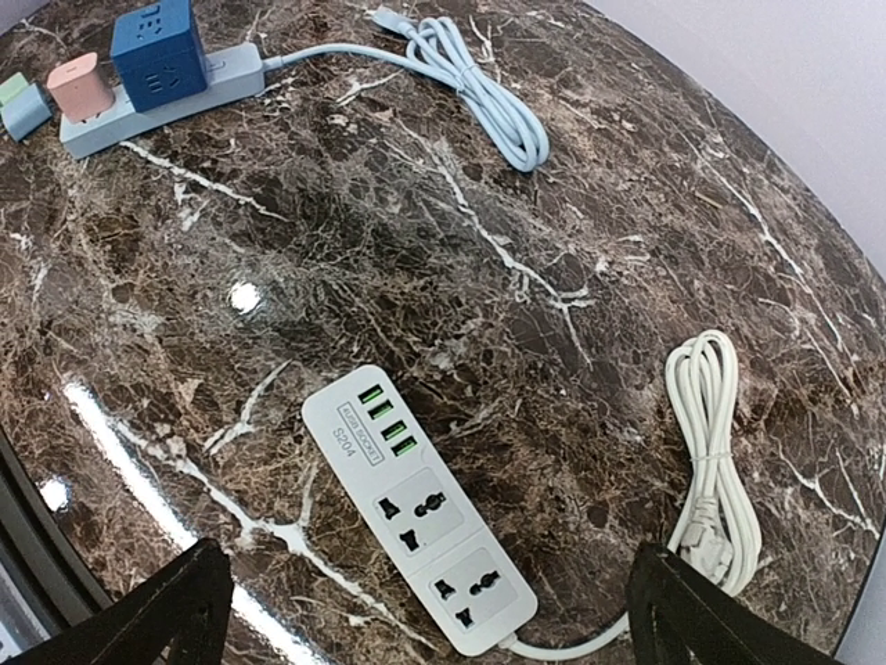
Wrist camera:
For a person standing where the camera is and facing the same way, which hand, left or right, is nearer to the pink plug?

left

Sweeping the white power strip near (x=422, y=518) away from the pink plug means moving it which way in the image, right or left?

right

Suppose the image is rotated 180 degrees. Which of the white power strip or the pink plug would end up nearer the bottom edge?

the pink plug

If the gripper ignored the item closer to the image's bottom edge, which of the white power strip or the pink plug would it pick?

the pink plug

